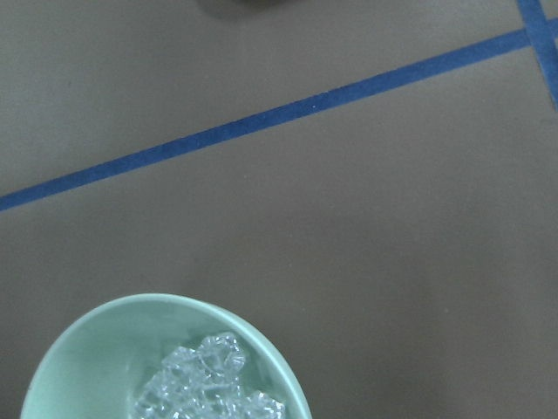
**Question:** How far away does point (80, 152) sit from the point where this was shot?
**Answer:** It's roughly 259 mm from the lens.

**Question:** What's the 3D distance point (370, 189) to point (80, 152)?
**Answer:** Close to 184 mm.

**Question:** Which is closest to the camera between point (7, 50) and point (370, 189)?
**Answer:** Point (370, 189) is the nearer one.

**Question:** How far from the camera would you say point (505, 152) is?
**Answer:** 194 mm from the camera.

**Question:** how far is it point (168, 318) to point (405, 66)
**Answer:** 175 mm or so.

